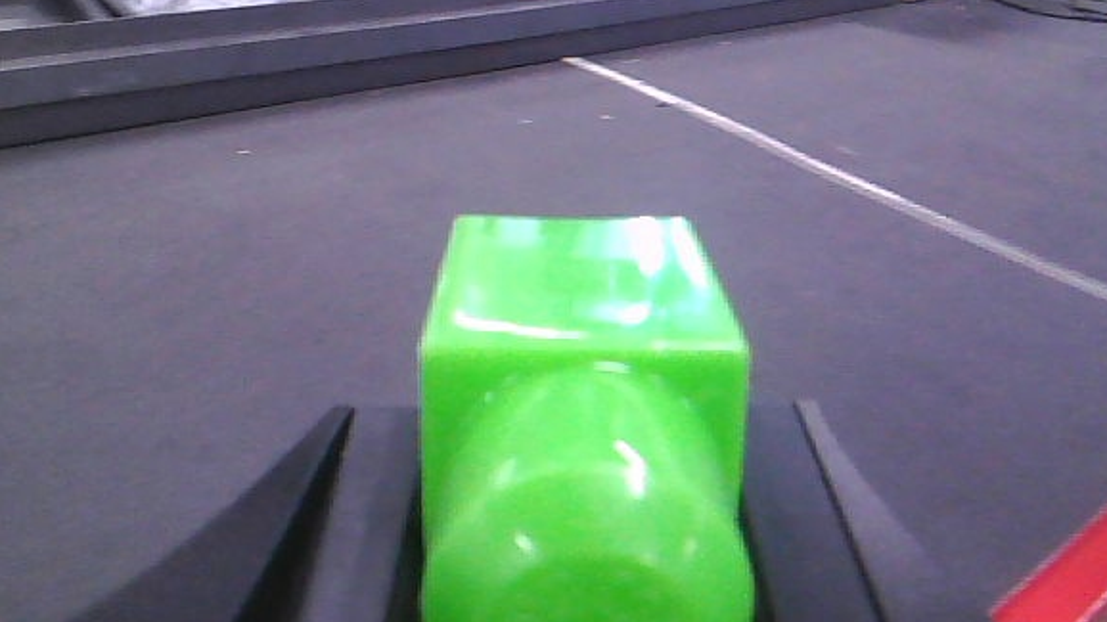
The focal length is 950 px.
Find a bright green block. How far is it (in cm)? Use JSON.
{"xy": [585, 353], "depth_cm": 9.7}
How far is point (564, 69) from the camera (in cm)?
127.8
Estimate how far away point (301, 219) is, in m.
0.831
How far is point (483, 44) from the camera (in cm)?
122.2
